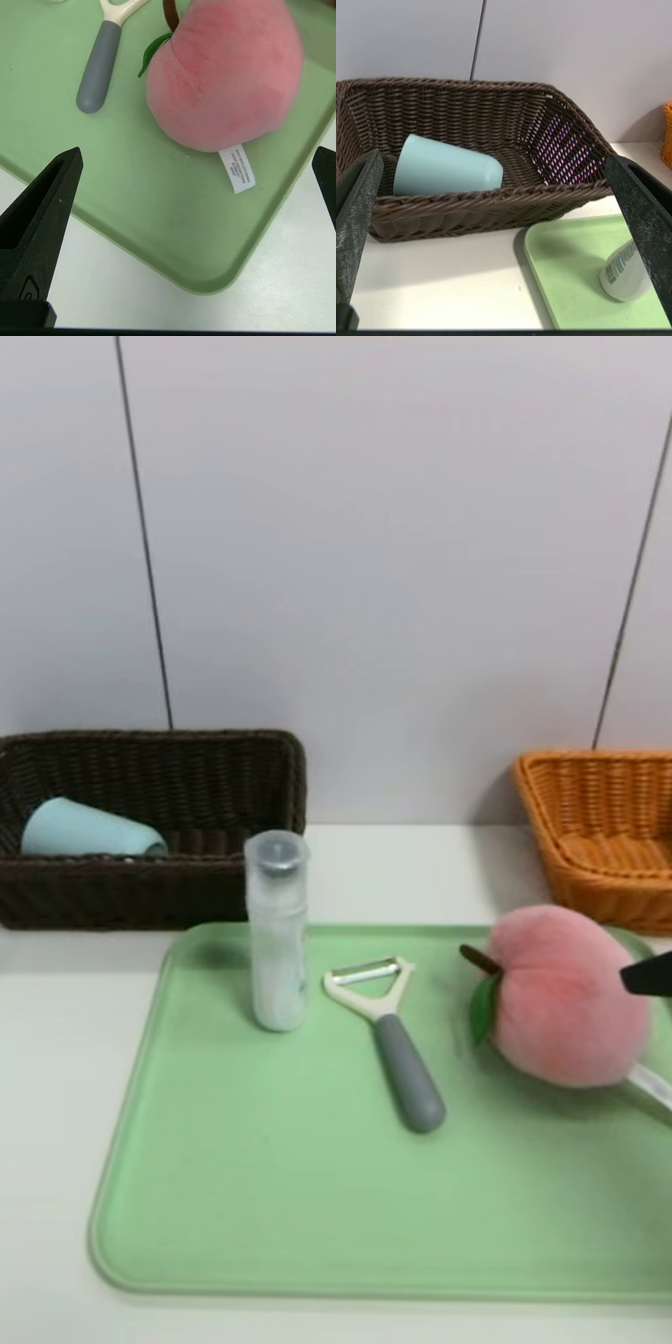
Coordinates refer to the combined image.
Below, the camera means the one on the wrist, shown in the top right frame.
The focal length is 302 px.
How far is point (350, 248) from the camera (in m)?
0.085
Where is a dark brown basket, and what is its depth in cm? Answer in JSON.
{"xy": [461, 93], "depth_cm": 38.1}
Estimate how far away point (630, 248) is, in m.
0.276
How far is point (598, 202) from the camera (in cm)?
41.6
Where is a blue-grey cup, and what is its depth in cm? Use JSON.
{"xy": [446, 166], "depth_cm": 29.7}
